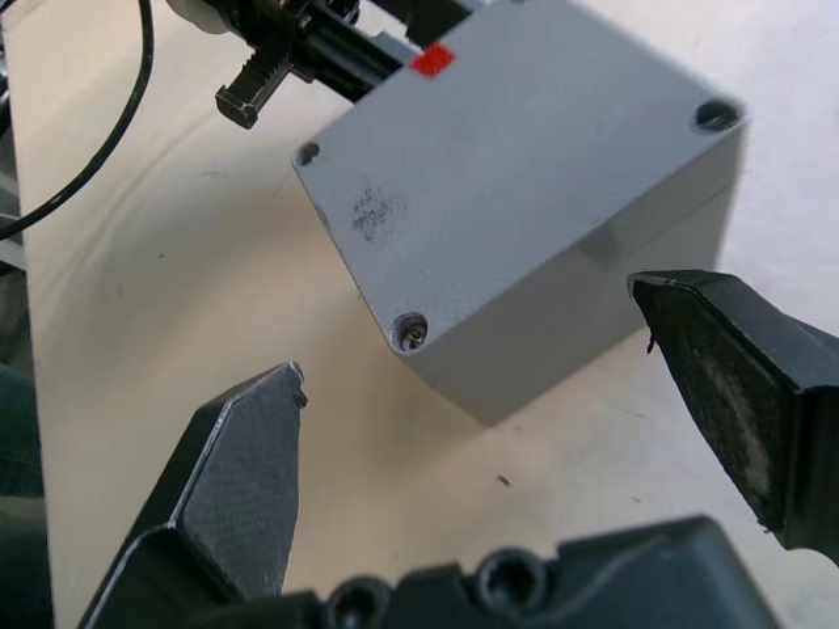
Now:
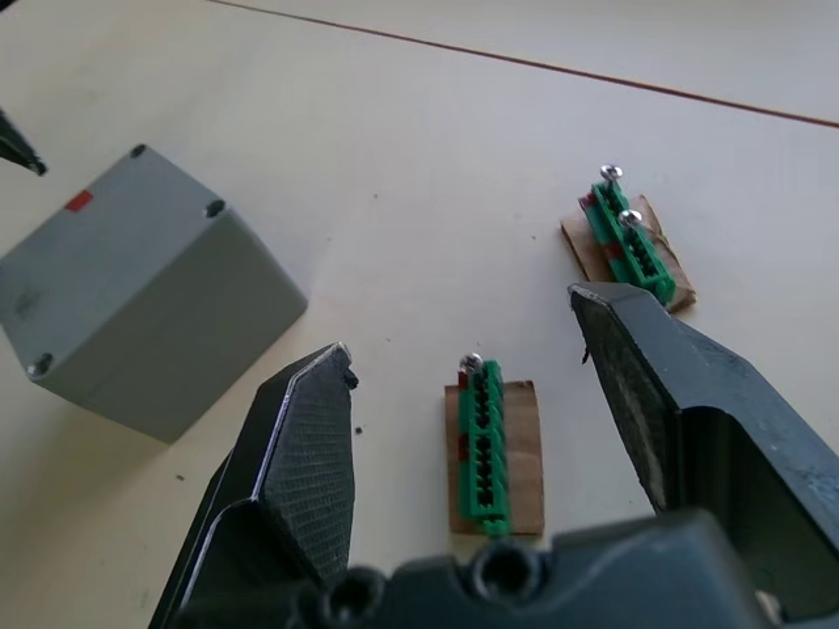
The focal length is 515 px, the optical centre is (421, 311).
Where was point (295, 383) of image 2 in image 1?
on the gripper
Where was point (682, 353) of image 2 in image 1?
on the gripper
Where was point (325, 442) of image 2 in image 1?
on the gripper
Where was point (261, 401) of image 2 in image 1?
on the gripper
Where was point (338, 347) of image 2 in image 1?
on the gripper
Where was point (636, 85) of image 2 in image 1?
out of view
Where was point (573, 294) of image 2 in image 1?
on the gripper
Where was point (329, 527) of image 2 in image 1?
on the gripper
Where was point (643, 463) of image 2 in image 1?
on the gripper
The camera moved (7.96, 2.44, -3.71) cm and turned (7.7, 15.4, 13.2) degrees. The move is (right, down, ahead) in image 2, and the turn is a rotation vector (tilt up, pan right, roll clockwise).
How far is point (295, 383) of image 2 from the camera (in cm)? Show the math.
Match in image 1: it moves with the camera, so can't triangulate
Estimated depth ≈ 8.3 cm
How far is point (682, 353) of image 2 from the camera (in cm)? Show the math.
Match in image 1: it moves with the camera, so can't triangulate
Estimated depth ≈ 7.0 cm
